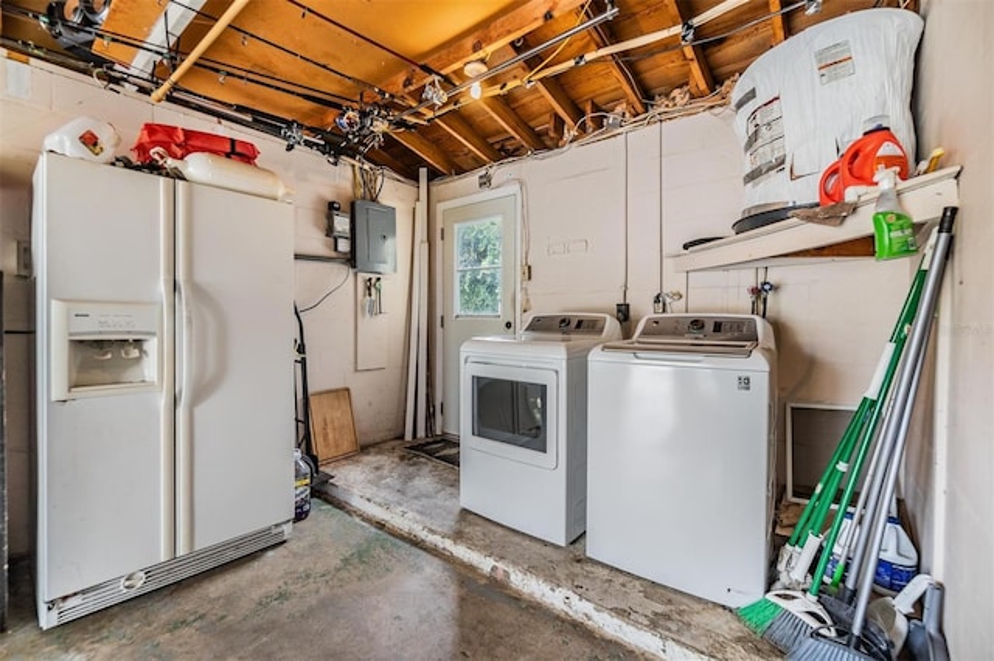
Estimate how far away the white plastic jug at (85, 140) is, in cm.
175.1
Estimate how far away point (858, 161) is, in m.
1.378
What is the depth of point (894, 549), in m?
1.582
